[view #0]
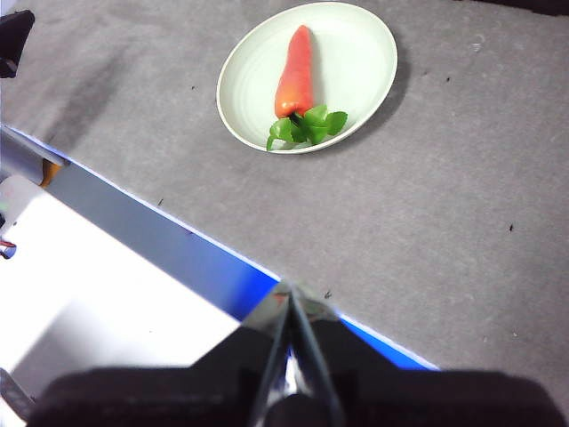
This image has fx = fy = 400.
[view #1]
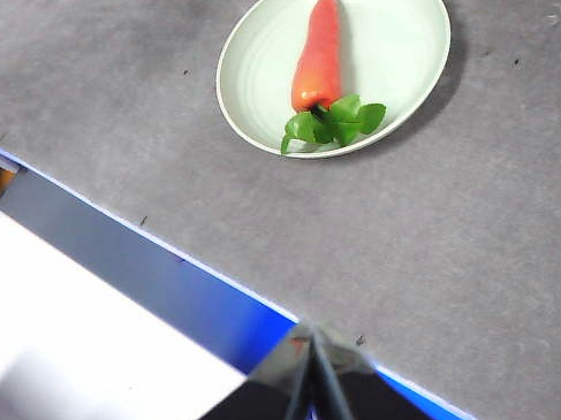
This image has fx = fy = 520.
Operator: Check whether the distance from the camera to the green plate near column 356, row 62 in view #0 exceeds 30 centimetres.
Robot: yes
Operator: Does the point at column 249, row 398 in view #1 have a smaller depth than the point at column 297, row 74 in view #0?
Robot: yes
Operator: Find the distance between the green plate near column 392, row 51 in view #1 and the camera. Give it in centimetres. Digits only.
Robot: 44.0
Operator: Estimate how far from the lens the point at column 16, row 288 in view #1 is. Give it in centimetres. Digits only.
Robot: 46.6
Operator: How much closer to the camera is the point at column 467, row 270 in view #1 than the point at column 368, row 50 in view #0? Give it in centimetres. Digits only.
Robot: 9.3
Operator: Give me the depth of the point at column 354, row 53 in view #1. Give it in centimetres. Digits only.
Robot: 45.5
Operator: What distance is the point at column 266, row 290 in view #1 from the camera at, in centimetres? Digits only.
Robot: 38.8
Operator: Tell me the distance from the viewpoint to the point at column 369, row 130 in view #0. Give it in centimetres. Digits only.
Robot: 40.8
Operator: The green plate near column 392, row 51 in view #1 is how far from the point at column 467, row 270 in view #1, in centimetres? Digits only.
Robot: 20.3
